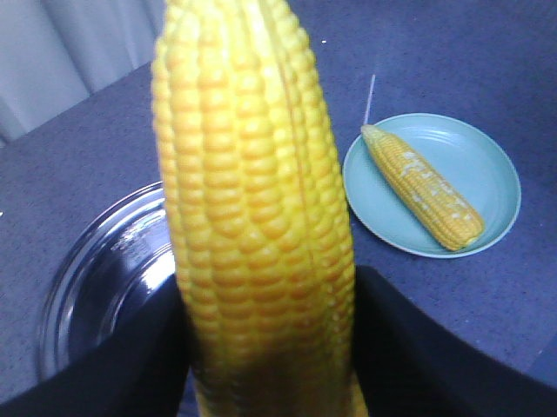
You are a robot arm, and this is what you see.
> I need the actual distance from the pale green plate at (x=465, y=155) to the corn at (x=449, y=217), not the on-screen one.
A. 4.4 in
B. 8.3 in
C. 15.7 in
A
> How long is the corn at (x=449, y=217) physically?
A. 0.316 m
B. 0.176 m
B
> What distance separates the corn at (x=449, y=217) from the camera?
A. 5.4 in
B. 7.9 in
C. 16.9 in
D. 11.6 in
C
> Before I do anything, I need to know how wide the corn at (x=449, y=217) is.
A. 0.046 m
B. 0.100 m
A
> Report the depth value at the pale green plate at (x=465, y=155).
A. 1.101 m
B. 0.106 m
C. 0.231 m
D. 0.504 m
D
